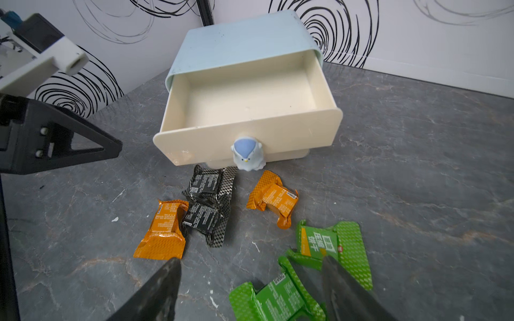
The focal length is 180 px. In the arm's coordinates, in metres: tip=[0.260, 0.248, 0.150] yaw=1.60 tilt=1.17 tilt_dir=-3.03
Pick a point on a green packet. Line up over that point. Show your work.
Green packet: pixel (278, 300)
Going straight down, the gripper lands at: (272, 292)
Gap right in the picture ≈ 0.006 m
Gap up in the picture ≈ -0.006 m
Picture right, in the arm's axes = (cos(yaw), sin(yaw)) = (cos(1.60), sin(1.60)) = (-0.029, 1.000)
Picture up, in the arm's axes = (-sin(yaw), cos(yaw)) = (-1.000, -0.029)
Move = gap right × picture right + gap up × picture up = 0.006 × (-0.029, 1.000) + (-0.006) × (-1.000, -0.029) = (0.006, 0.006) m
Goal = tip + move = (0.260, 0.248) + (0.006, 0.006) = (0.266, 0.254) m
Length of the move = √(0.006² + 0.006²) = 0.008 m
Lined up before the move (within 0.02 m)? 0.008 < 0.02, so yes
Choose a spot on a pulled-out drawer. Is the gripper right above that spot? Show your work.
Pulled-out drawer: pixel (250, 133)
Going straight down, the gripper lands at: (272, 292)
Gap right in the picture ≈ -0.003 m
Gap up in the picture ≈ 0.098 m
Picture right, in the arm's axes = (cos(yaw), sin(yaw)) = (cos(1.60), sin(1.60)) = (-0.029, 1.000)
Picture up, in the arm's axes = (-sin(yaw), cos(yaw)) = (-1.000, -0.029)
Move = gap right × picture right + gap up × picture up = -0.003 × (-0.029, 1.000) + 0.098 × (-1.000, -0.029) = (-0.098, -0.006) m
Goal = tip + move = (0.260, 0.248) + (-0.098, -0.006) = (0.162, 0.242) m
Length of the move = √((-0.098)² + (-0.006)²) = 0.098 m
Lined up (within 0.02 m)? 0.098 ≥ 0.02, so no
